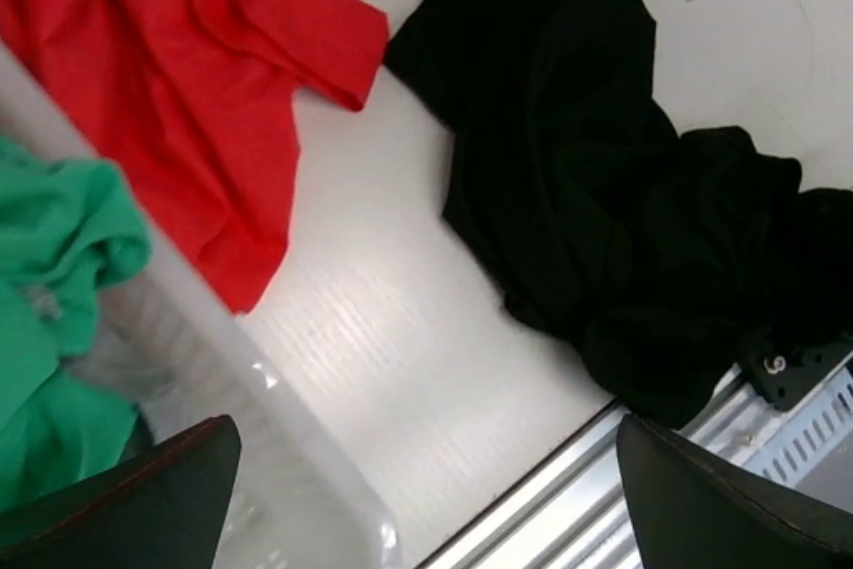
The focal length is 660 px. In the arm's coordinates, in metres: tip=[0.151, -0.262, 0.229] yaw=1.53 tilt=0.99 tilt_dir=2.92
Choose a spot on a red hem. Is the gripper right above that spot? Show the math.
Red hem: pixel (179, 77)
Spot straight below the gripper: (326, 414)
Gap right in the image ≈ -0.078 m
Gap up in the image ≈ 0.160 m
Image right, in the arm's axes = (cos(yaw), sin(yaw)) = (cos(1.53), sin(1.53)) = (0.041, 0.999)
Image up, in the arm's axes = (-sin(yaw), cos(yaw)) = (-0.999, 0.041)
Move = gap right · image right + gap up · image up = -0.078 · (0.041, 0.999) + 0.160 · (-0.999, 0.041) = (-0.163, -0.071) m
Target = tip + move = (0.151, -0.262) + (-0.163, -0.071) = (-0.012, -0.333) m
Distance to move = √((-0.163)² + (-0.071)²) = 0.178 m
Lined up (within 0.02 m)? 0.178 ≥ 0.02, so no
